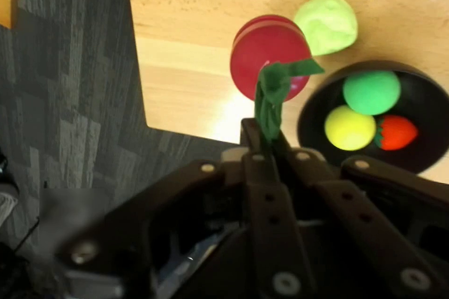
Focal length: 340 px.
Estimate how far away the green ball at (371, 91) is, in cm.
38.6
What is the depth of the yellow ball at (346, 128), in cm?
39.3
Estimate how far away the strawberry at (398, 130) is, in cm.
42.0
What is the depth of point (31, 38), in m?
1.548
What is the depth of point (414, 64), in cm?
39.6
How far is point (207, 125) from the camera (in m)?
0.547
